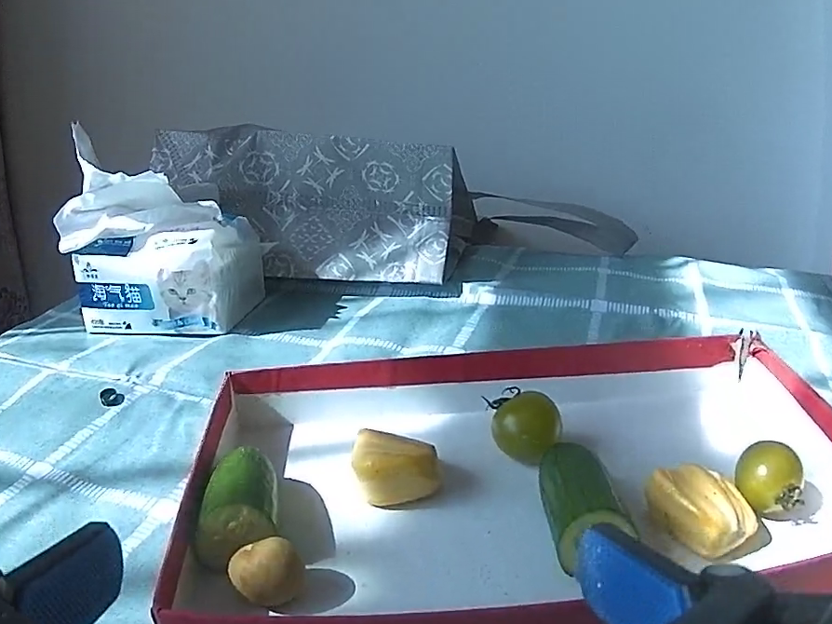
- how wide the small yellow-brown fruit is? No need to be exact.
- around 0.03m
- How far should the jaws open to grab the yellow chunk? No need to be exact.
- around 0.04m
- Which lies at the greater depth: the bench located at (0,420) or the green tomato?
- the bench
- When you look at this picture and think about how far things are from the camera, which would you say is nearer, the tissue pack or the small yellow-brown fruit?
- the small yellow-brown fruit
- What's the camera depth reading for the grey patterned bag? No need to be exact.
- around 0.59m
